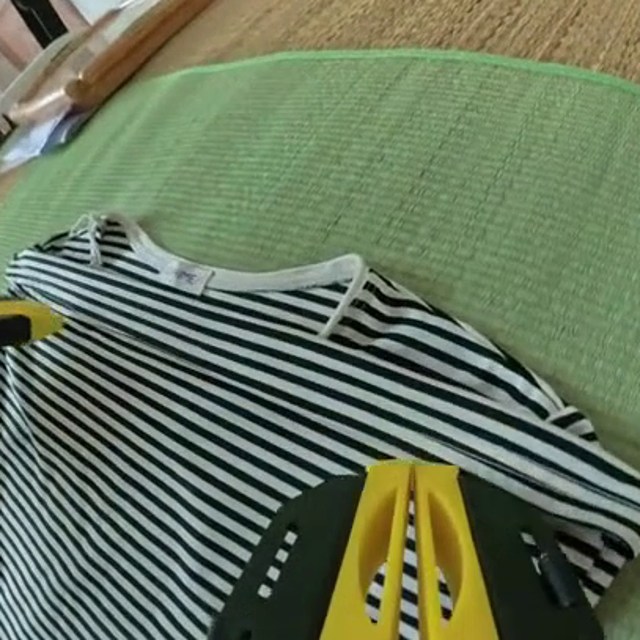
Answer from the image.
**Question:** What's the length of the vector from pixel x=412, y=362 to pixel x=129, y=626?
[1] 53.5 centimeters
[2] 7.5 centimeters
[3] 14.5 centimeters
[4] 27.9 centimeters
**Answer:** 4

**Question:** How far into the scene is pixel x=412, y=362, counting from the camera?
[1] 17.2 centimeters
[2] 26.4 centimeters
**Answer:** 2

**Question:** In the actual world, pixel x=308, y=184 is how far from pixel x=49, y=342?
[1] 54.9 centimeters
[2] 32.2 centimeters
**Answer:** 2

